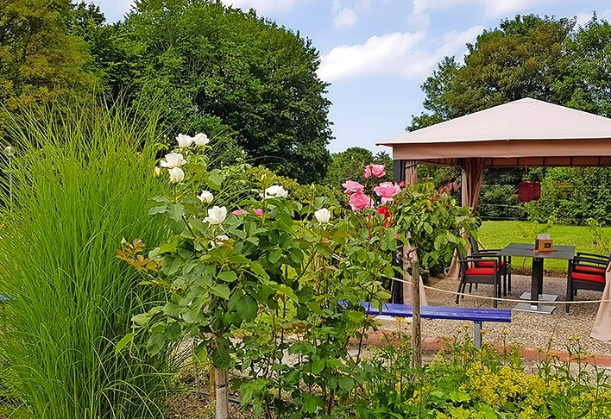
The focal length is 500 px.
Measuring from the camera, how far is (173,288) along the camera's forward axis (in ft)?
4.82

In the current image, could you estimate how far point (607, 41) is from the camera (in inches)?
825

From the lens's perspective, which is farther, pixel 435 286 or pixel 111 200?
pixel 435 286

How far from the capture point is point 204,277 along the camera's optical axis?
4.14 feet

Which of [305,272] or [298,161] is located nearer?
[305,272]

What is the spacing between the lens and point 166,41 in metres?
20.9

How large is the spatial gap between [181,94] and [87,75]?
149 inches

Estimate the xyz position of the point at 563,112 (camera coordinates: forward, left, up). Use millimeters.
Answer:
(5361, -2857, 1078)

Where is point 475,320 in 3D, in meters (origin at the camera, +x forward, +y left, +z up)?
(3.60, -1.27, -0.82)

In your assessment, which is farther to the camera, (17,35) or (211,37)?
(211,37)

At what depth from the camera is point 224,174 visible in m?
1.81

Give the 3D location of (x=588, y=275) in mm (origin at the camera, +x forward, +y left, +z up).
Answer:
(5414, -3201, -745)

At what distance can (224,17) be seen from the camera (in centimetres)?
2403

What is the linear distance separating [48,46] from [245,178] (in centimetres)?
1490

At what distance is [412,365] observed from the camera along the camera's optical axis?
2841mm

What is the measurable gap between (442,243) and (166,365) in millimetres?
1401

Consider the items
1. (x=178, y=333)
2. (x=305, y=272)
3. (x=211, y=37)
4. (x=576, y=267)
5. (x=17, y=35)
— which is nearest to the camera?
(x=178, y=333)

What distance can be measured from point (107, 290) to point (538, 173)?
58.5 ft

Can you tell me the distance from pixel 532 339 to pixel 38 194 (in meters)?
4.29

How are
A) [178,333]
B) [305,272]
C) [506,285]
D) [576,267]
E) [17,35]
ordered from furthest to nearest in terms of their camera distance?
[17,35]
[506,285]
[576,267]
[305,272]
[178,333]

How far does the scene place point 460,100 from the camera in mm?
21531

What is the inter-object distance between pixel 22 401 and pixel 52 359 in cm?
28

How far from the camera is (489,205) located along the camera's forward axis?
1739 centimetres
